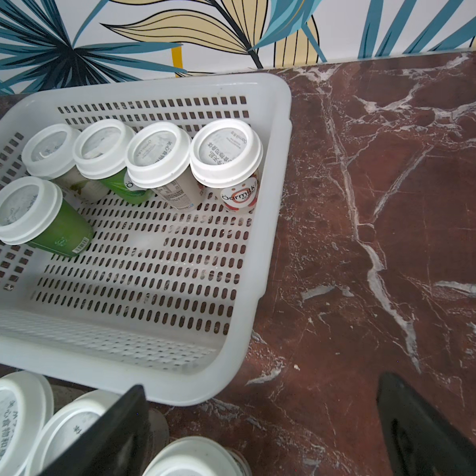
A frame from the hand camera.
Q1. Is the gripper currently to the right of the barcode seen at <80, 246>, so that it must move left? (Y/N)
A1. Y

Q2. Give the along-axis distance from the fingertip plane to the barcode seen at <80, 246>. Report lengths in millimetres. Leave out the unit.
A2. 221

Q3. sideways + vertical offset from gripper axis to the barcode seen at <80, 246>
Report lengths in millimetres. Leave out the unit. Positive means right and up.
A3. (-225, -71)

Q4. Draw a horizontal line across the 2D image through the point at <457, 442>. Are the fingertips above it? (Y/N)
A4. Y

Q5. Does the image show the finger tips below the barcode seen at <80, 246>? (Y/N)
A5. Y

